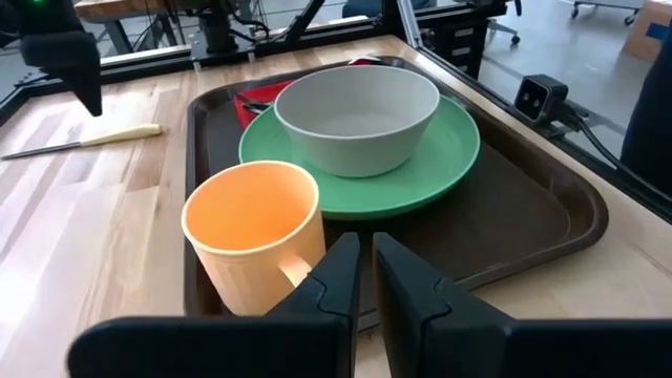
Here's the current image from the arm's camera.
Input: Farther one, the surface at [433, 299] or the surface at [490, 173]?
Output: the surface at [490, 173]
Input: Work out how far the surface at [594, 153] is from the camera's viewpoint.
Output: around 14.2 inches
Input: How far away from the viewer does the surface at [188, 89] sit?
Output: around 23.9 inches
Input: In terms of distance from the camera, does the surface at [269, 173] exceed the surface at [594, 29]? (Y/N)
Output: N
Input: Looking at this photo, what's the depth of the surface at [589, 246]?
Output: around 10.2 inches
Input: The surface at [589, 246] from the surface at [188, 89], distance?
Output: around 24.5 inches
